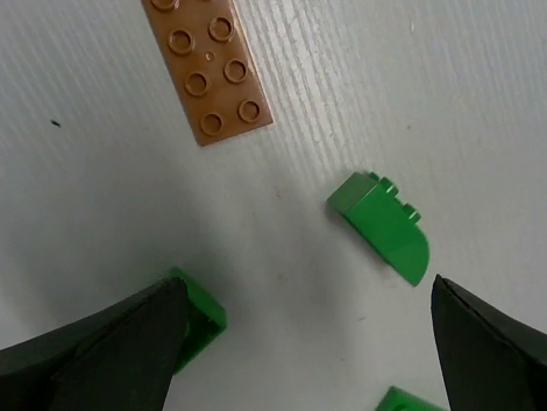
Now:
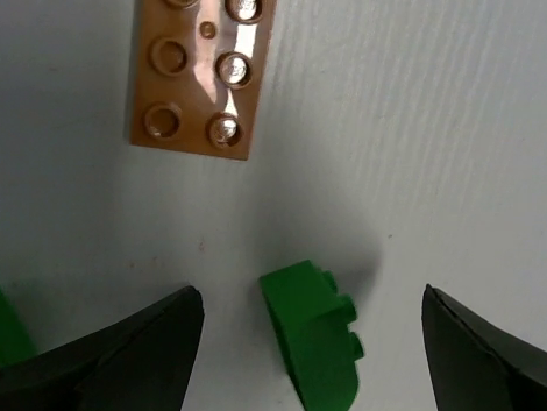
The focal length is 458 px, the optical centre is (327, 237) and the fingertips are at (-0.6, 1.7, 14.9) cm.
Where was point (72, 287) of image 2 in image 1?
[213, 252]
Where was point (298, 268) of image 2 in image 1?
[350, 180]
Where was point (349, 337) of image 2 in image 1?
[405, 208]
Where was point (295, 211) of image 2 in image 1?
[327, 141]
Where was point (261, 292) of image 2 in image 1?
[333, 209]
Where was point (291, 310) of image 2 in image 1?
[358, 210]
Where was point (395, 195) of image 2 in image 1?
[394, 96]
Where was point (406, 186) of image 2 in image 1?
[400, 86]
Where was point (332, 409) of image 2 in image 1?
[416, 263]
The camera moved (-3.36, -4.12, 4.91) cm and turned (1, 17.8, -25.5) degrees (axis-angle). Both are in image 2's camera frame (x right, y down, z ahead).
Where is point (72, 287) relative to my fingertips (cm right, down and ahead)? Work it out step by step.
Same point in image 1: (213, 252)
Lens distortion: small
Without the rotation = (213, 252) rotated by (-1, -17.8, 25.5) degrees = (52, 171)
Shift in y = 171 - 287 = -116 px
Pixels from centre = 171 - 237 = -66 px
Depth = (focal length * move down - pixels from centre * move ahead) / shift = (458 * (-4.12) - (-66) * 4.91) / (-116) = (-1886.96 - (-324.06)) / (-116) = -1562.9 / (-116) = 13.5 cm
Right of the camera = (x - centre x) * depth / focal length = (72 - 327) * 13.5 / 458 = -7.5 cm
Down from the camera = (y - centre y) * depth / focal length = (287 - 237) * 13.5 / 458 = 1.5 cm
From the fingertips = (right, down, depth) - fingertips = (-7.5, 1.5, 13.5) - (-0.6, 1.7, 14.9) = (-6.9, -0.2, -1.4) cm
Between the fingers? no
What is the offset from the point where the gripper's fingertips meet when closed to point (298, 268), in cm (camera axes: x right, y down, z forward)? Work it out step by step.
Same point in image 1: (350, 180)
Lens distortion: small
Without the rotation = (350, 180) rotated by (-1, -17.8, 25.5) degrees = (231, 171)
Shift in y = 171 - 268 = -97 px
Pixels from centre = 171 - 237 = -66 px
Depth = (focal length * move down - pixels from centre * move ahead) / shift = (458 * (-4.12) - (-66) * 4.91) / (-97) = (-1886.96 - (-324.06)) / (-97) = -1562.9 / (-97) = 16.1 cm
Right of the camera = (x - centre x) * depth / focal length = (298 - 327) * 16.1 / 458 = -1.0 cm
Down from the camera = (y - centre y) * depth / focal length = (268 - 237) * 16.1 / 458 = 1.1 cm
From the fingertips = (right, down, depth) - fingertips = (-1.0, 1.1, 16.1) - (-0.6, 1.7, 14.9) = (-0.4, -0.6, 1.2) cm
Between the fingers? maybe
